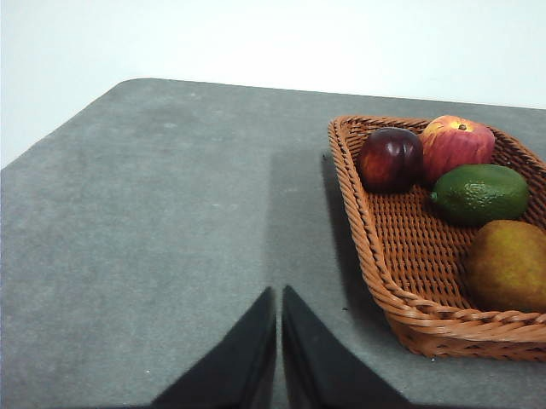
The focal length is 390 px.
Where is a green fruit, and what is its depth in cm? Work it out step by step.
Pixel: (474, 195)
Opposite edges: (479, 164), (479, 224)
Size in pixels = 224 − 164 = 60 px
Actual size ≈ 5.2 cm
Distance = focal length × actual size / size in pixels = 390 × 5.2 / 60 = 33.8 cm
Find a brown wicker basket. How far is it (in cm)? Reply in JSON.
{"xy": [412, 253], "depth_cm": 31.3}
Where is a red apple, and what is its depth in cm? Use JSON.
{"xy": [455, 141], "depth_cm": 36.3}
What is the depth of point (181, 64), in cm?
68.2
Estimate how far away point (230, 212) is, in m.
0.362
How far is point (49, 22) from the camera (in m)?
0.638
